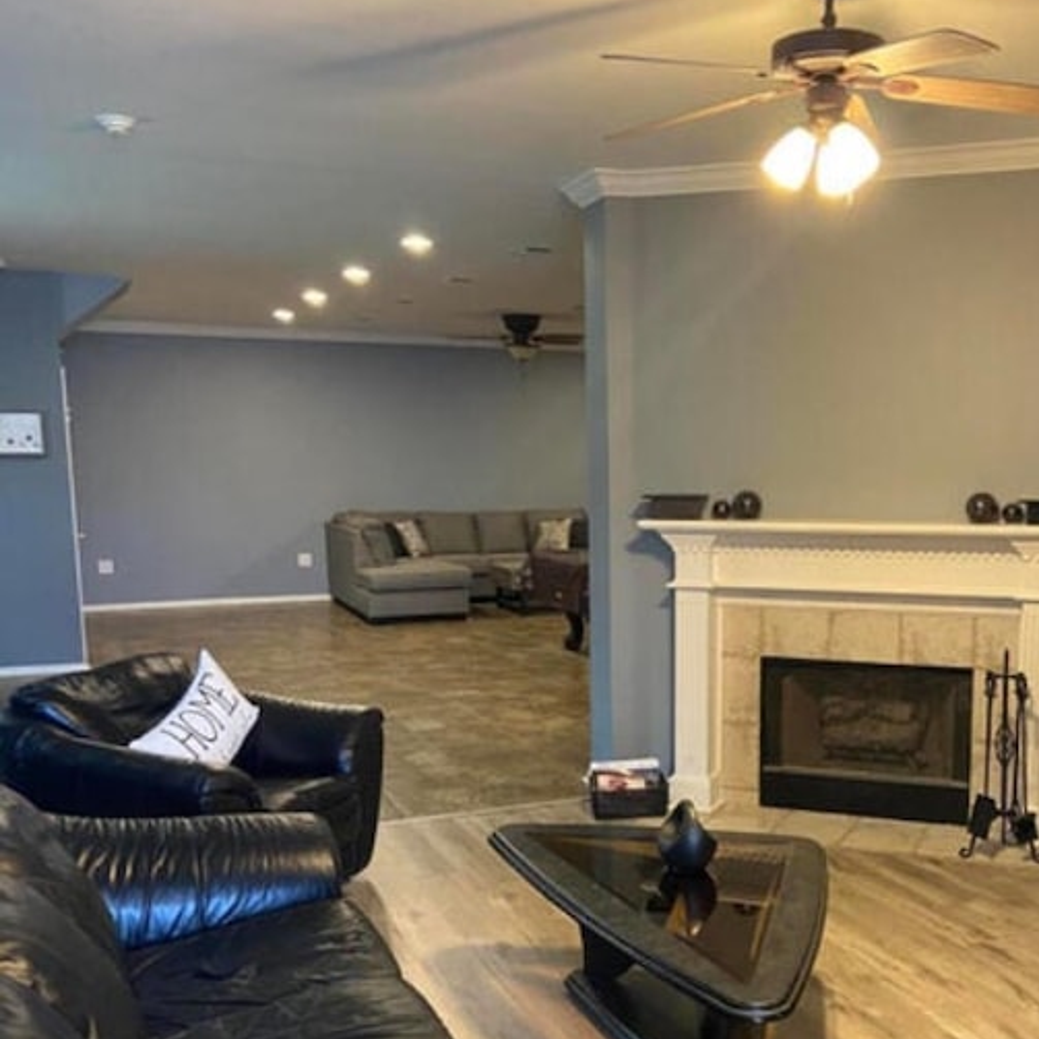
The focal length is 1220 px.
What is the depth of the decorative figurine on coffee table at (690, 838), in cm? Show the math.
Edges: (687, 800), (687, 877)
Real size ~ 18.6 cm
Size in pixels = 877 - 800 = 77 px
Distance = focal length * real size / size in pixels = 1220 * 18.6 / 77 = 294.7 cm
